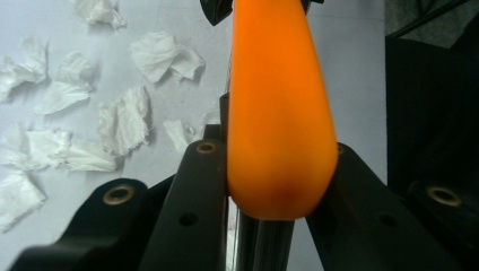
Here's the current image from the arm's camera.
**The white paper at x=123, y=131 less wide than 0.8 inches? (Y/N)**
N

